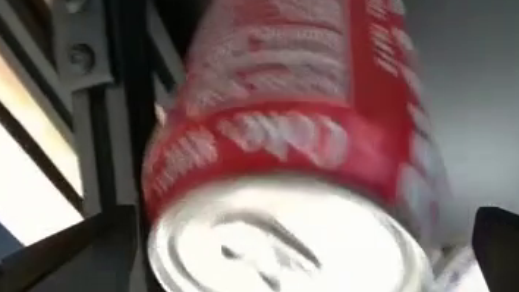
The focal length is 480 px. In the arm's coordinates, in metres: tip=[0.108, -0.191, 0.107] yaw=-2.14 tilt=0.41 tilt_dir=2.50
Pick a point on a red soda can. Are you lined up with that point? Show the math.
Red soda can: pixel (286, 166)
Where the gripper would land: (304, 223)
Gap right in the image ≈ -0.005 m
Gap up in the image ≈ 0.028 m
Image right, in the arm's axes = (cos(yaw), sin(yaw)) = (cos(-2.14), sin(-2.14)) = (-0.539, -0.842)
Image up, in the arm's axes = (-sin(yaw), cos(yaw)) = (0.842, -0.539)
Move = gap right · image right + gap up · image up = -0.005 · (-0.539, -0.842) + 0.028 · (0.842, -0.539) = (0.026, -0.011) m
Goal = tip + move = (0.108, -0.191) + (0.026, -0.011) = (0.134, -0.202) m
Length of the move = √(0.026² + (-0.011)²) = 0.028 m
Lined up (within 0.02 m)? 0.028 ≥ 0.02, so no
